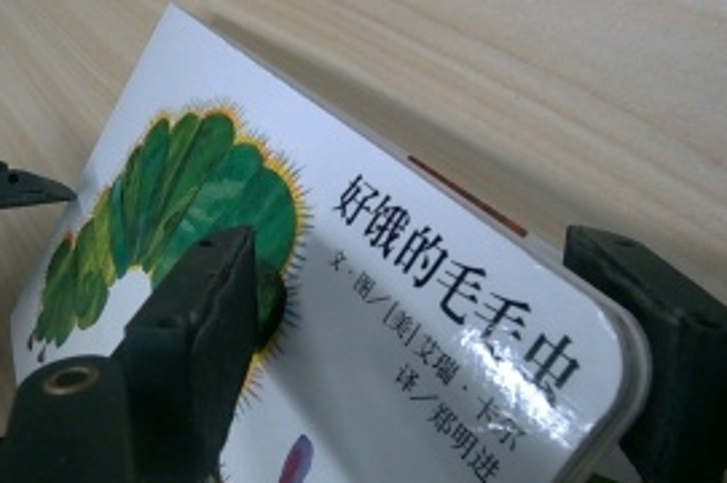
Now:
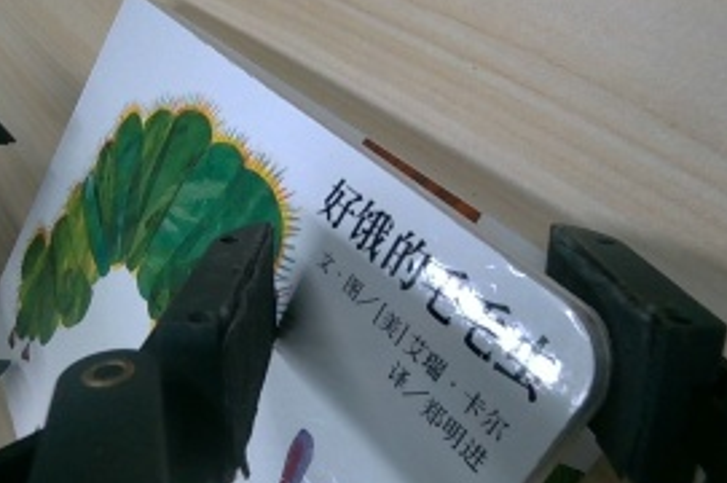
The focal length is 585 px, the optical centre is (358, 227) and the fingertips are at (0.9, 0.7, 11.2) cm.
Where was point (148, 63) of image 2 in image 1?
[180, 70]
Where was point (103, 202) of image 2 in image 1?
[127, 205]
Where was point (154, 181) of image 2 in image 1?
[176, 183]
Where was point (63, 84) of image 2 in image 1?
[96, 95]
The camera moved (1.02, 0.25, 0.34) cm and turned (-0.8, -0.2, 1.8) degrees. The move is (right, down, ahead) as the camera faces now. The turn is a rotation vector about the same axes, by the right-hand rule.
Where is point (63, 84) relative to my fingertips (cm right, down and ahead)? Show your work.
In image 1: (96, 95)
Lens distortion: small
Without the rotation = (96, 95) rotated by (0.8, 0.2, -1.8) degrees = (93, 95)
Shift in x = 93 − 63 = 30 px
Pixels from centre = 93 − 358 = -265 px
Depth = (focal length × move right − pixels from centre × move ahead) ÷ shift = (585 × 1.02 − (-265) × 0.34) ÷ 30 = (596.7 − (-90.1)) ÷ 30 = 686.8 ÷ 30 = 22.9 cm
Right of the camera = (x − centre x) × depth ÷ focal length = (63 − 358) × 22.9 ÷ 585 = -11.5 cm
Down from the camera = (y − centre y) × depth ÷ focal length = (84 − 227) × 22.9 ÷ 585 = -5.6 cm
Offset = (right, down, depth) − fingertips = (-11.5, -5.6, 22.9) − (0.9, 0.7, 11.2) = (-12.4, -6.3, 11.7) cm
Would the fingertips close on that exact spot? no
